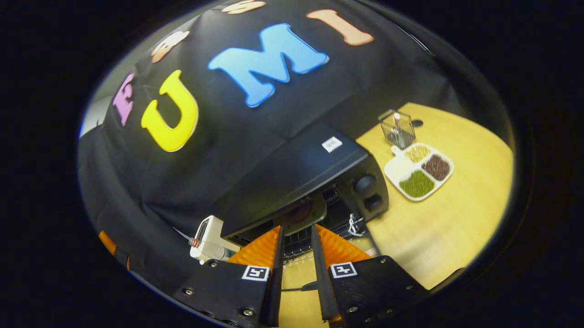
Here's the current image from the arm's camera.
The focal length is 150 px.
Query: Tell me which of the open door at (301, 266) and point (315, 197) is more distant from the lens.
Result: the open door at (301, 266)
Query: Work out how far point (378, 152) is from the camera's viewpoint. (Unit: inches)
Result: I'd estimate 16.5 in.
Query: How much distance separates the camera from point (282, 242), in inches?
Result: Its depth is about 4.2 in.
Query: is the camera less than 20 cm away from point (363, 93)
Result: no
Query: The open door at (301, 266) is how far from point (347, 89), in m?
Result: Approximately 0.619 m.
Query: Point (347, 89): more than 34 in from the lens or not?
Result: no
